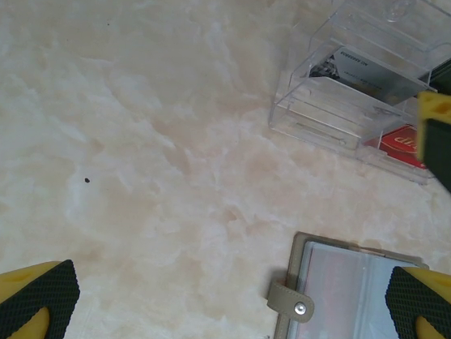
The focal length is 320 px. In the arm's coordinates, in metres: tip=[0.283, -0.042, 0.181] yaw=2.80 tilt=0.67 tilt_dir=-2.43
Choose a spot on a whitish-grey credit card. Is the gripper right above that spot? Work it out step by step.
Whitish-grey credit card: pixel (346, 66)
Where the gripper would land: (154, 231)
Offset right in the image ≈ 0.132 m
Offset up in the image ≈ 0.128 m
Image right, in the arm's axes = (cos(yaw), sin(yaw)) = (cos(2.80), sin(2.80)) = (-0.942, 0.335)
Image up, in the arm's axes = (-sin(yaw), cos(yaw)) = (-0.335, -0.942)
Move = offset right × image right + offset up × image up = 0.132 × (-0.942, 0.335) + 0.128 × (-0.335, -0.942) = (-0.167, -0.076) m
Goal = tip + move = (0.283, -0.042) + (-0.167, -0.076) = (0.116, -0.118) m
Length of the move = √((-0.167)² + (-0.076)²) = 0.183 m
Lined up (within 0.02 m)? 0.183 ≥ 0.02, so no
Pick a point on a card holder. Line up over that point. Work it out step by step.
Card holder: pixel (294, 306)
Where the gripper would land: (154, 231)
Offset right in the image ≈ 0.110 m
Offset up in the image ≈ -0.062 m
Image right, in the arm's axes = (cos(yaw), sin(yaw)) = (cos(2.80), sin(2.80)) = (-0.942, 0.335)
Image up, in the arm's axes = (-sin(yaw), cos(yaw)) = (-0.335, -0.942)
Move = offset right × image right + offset up × image up = 0.110 × (-0.942, 0.335) + (-0.062) × (-0.335, -0.942) = (-0.083, 0.095) m
Goal = tip + move = (0.283, -0.042) + (-0.083, 0.095) = (0.200, 0.053) m
Length of the move = √((-0.083)² + 0.095²) = 0.126 m
Lined up to begin with (within 0.02 m)? 0.126 ≥ 0.02, so no
